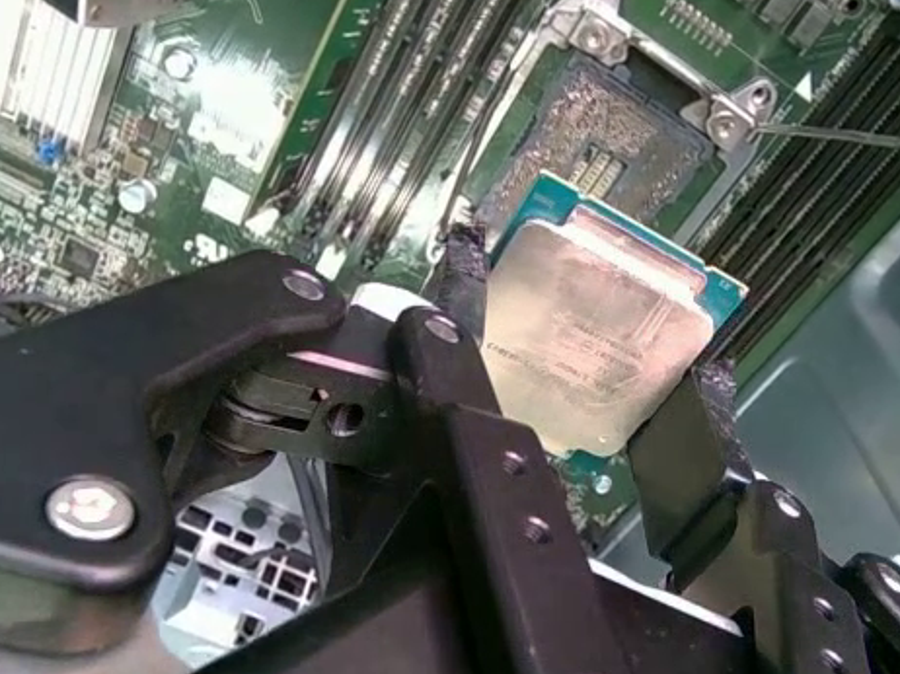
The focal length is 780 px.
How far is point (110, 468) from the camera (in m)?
0.065
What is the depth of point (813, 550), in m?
0.113
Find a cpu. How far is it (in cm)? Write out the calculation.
Location: (600, 322)
Edges: (487, 273), (675, 384)
Size in pixels = √((675 - 487)² + (384 - 273)²) = 218 px
True size ≈ 4.3 cm
Depth = focal length × true size / size in pixels = 780 × 4.3 / 218 = 15.4 cm
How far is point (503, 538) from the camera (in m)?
0.074
